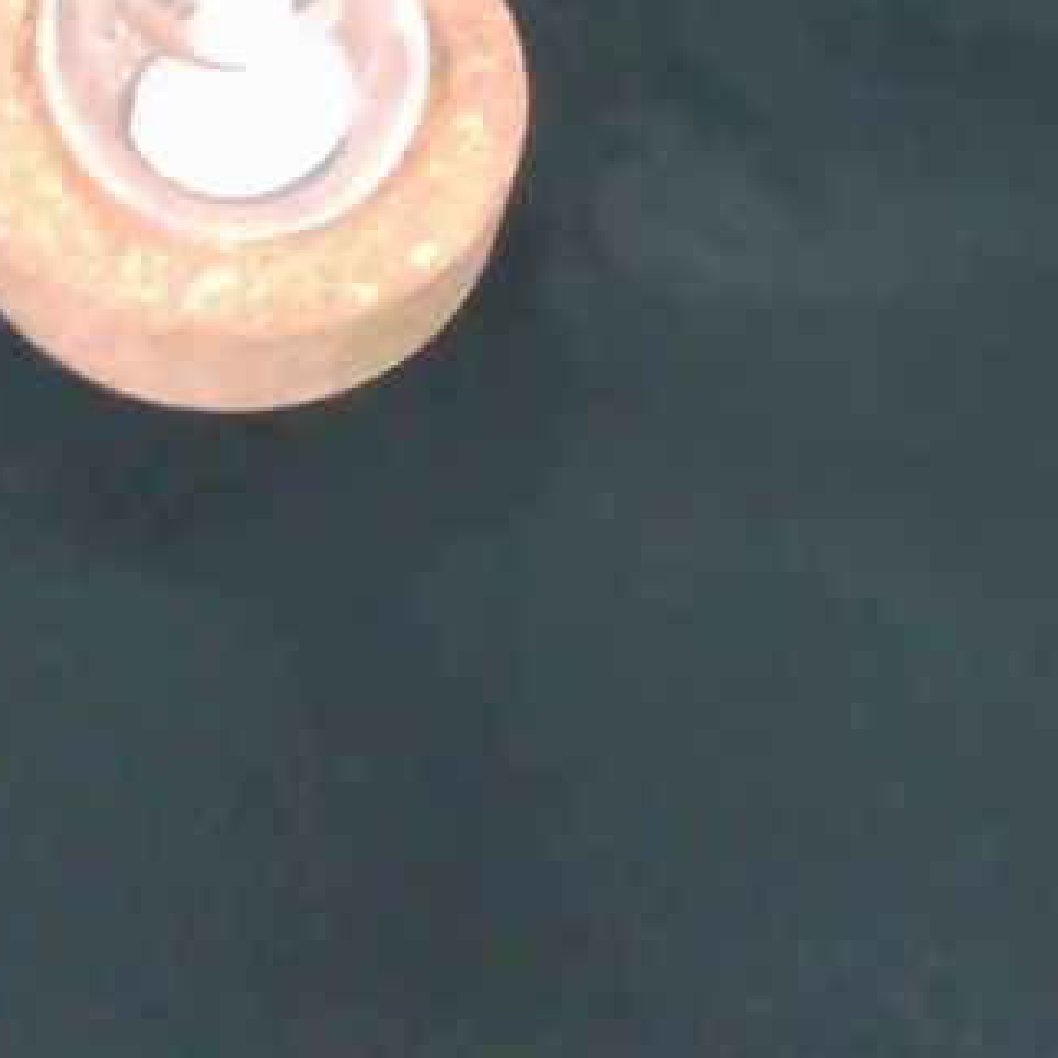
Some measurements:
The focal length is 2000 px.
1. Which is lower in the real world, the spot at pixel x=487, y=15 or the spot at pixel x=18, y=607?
spot at pixel x=18, y=607
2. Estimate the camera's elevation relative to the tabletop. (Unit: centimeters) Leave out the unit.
27.7
